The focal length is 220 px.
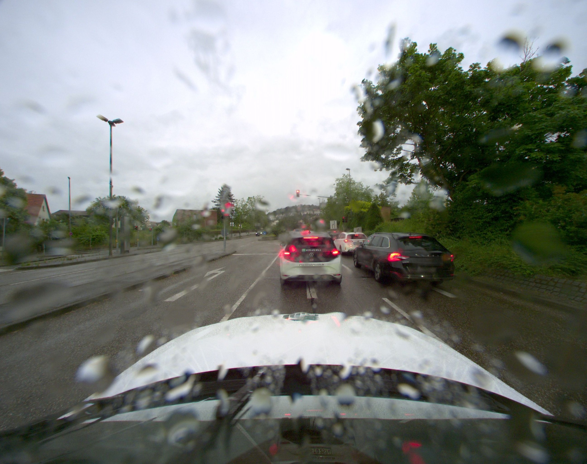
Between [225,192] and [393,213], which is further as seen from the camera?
[225,192]

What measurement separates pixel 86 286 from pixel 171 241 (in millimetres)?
36200

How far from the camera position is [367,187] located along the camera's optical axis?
56.5 m

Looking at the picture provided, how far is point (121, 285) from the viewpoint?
6.01 m

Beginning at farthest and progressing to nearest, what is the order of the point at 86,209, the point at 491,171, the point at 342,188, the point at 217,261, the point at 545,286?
1. the point at 86,209
2. the point at 342,188
3. the point at 217,261
4. the point at 491,171
5. the point at 545,286

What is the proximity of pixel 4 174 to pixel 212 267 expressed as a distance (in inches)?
1472

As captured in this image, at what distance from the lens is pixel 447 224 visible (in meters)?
10.3

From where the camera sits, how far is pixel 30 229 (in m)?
31.8

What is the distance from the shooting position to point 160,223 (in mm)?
38285

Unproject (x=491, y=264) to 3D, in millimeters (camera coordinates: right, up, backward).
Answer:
(6034, -1032, -6843)

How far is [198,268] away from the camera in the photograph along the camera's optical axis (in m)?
9.38

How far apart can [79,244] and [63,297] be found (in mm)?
36419

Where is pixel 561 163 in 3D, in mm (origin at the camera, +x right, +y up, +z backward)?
(8200, 2071, -6824)

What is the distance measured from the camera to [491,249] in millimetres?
7304

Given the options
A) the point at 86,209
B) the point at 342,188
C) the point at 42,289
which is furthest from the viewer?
the point at 86,209

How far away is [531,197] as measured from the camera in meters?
7.57

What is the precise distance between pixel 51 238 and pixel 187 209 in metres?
41.3

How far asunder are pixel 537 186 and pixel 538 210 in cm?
129

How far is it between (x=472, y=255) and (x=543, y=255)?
5.52 ft

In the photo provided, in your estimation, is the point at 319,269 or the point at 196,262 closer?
the point at 319,269

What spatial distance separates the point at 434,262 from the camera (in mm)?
5393

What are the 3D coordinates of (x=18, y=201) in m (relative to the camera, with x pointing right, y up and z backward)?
(-34.73, 3.59, -27.29)

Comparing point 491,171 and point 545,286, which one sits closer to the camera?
point 545,286
